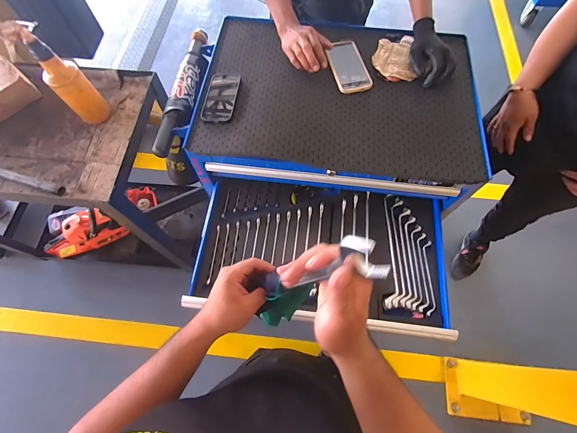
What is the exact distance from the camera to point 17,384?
1375mm

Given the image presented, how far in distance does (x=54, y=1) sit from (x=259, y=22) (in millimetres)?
785

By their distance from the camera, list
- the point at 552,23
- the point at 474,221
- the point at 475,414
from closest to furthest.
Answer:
the point at 552,23
the point at 475,414
the point at 474,221

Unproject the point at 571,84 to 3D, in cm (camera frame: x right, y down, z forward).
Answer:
(68.9, -32.2, 73.2)

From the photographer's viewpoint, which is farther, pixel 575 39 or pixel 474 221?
pixel 474 221

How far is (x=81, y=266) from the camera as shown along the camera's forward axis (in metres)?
1.542

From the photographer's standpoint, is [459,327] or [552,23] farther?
[459,327]

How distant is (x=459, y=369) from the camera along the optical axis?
1.328 meters

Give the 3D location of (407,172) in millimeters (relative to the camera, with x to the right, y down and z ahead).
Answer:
(260, -97, 654)

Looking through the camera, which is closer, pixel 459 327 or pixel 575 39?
pixel 575 39

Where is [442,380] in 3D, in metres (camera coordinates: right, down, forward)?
(0.682, 0.729, 1.334)

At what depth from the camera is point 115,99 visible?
940 millimetres

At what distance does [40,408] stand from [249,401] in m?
1.599

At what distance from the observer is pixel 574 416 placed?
44.68 inches

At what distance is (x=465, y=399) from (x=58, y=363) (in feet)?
6.091

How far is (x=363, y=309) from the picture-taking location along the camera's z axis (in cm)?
29.4

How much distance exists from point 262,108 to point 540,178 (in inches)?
39.51

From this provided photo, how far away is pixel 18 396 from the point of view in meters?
1.363

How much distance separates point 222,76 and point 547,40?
82.6 cm

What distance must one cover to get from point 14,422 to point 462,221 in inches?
89.89

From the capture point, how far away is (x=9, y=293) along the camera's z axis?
58.91 inches

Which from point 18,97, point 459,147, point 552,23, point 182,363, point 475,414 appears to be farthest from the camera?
point 475,414

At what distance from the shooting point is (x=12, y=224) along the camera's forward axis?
1.606 metres
